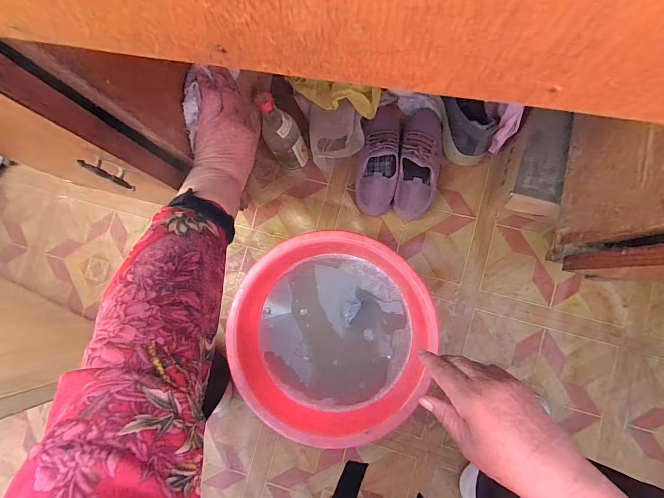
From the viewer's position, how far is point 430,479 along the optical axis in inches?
26.56

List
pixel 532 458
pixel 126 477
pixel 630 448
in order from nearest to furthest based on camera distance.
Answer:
pixel 126 477, pixel 532 458, pixel 630 448

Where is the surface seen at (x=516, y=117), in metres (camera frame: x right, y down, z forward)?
(0.342, -0.244, 0.625)

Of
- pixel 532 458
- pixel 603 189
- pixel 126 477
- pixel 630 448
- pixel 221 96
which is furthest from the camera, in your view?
pixel 630 448

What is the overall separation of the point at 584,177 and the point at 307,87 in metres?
0.512

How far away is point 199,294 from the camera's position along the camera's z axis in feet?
0.975

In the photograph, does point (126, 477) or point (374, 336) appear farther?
point (374, 336)

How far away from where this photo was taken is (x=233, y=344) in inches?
24.43

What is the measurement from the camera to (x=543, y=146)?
613 millimetres

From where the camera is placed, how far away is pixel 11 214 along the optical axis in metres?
0.797

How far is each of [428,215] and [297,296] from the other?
568mm

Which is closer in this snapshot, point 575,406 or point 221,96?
point 221,96

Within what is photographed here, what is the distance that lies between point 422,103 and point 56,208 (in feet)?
2.818

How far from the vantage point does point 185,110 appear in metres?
0.389

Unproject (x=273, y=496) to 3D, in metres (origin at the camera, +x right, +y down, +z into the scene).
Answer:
(-0.124, 0.520, 0.694)

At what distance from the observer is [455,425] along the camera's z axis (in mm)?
296

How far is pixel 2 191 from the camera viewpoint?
2.658 feet

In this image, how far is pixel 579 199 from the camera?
1.662ft

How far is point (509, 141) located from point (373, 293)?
0.426 meters

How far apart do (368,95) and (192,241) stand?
47.0cm

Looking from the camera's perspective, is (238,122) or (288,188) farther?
(288,188)

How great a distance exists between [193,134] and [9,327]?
1.778ft

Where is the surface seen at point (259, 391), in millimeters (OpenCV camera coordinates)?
(-135, 269, 625)
